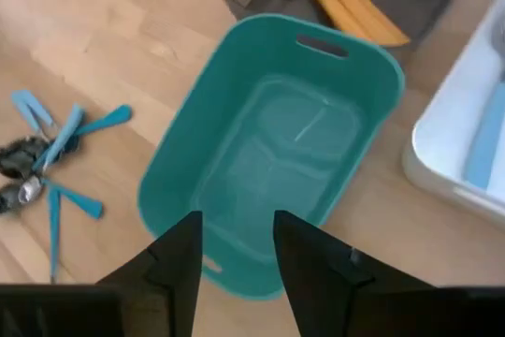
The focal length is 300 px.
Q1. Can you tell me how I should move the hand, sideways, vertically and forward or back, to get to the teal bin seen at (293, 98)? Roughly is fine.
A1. 7 cm to the right / 2 cm up / 21 cm forward.

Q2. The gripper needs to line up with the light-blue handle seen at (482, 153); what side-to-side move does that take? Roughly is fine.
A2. 21 cm to the right.

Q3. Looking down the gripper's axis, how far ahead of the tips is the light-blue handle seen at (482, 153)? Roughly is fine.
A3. 13 cm.

